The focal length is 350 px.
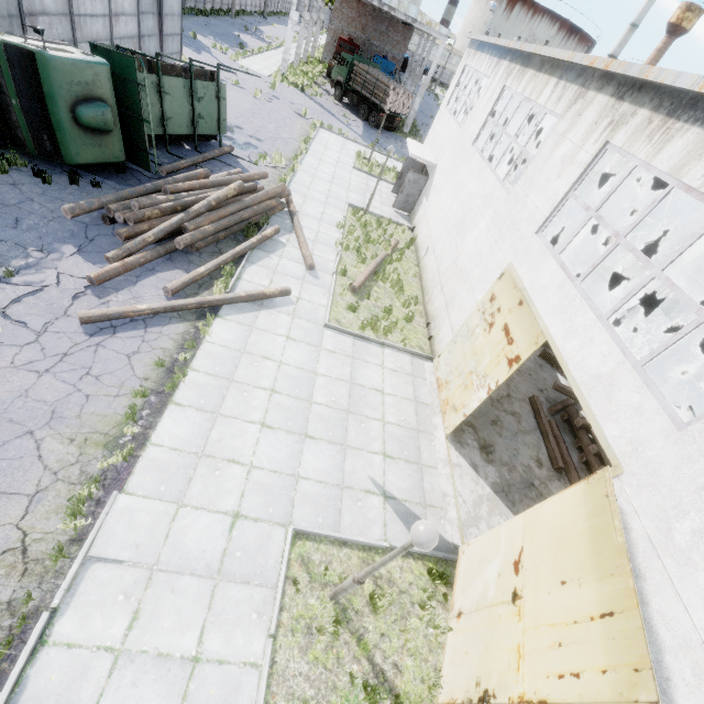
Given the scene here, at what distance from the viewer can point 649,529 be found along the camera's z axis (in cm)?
438

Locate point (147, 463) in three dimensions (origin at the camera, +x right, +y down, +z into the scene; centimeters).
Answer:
(-382, 209, 659)

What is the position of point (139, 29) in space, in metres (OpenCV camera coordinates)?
(-11.22, -17.01, 18.55)

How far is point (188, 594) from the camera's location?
5.53 metres

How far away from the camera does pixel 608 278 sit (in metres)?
23.5

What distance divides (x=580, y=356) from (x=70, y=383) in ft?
31.8

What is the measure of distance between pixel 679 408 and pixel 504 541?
49.7 ft

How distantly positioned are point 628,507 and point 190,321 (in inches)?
378

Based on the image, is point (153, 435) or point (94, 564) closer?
point (94, 564)

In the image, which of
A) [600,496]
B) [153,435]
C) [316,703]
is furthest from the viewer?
[153,435]

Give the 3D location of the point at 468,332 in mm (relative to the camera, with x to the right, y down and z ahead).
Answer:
(3294, -546, 9992)

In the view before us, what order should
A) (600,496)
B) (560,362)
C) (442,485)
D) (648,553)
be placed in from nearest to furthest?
(648,553) → (600,496) → (560,362) → (442,485)

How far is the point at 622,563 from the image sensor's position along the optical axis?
4027 millimetres

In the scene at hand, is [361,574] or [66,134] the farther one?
[66,134]

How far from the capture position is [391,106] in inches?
1216

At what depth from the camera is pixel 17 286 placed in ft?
26.5

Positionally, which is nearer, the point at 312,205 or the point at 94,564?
the point at 94,564

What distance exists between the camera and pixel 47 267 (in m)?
8.83

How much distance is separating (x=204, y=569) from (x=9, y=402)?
4736 millimetres

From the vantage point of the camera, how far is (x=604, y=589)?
13.3 feet

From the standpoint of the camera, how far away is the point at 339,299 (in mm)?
12305

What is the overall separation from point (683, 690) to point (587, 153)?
8.76 m

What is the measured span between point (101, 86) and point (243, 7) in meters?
64.5
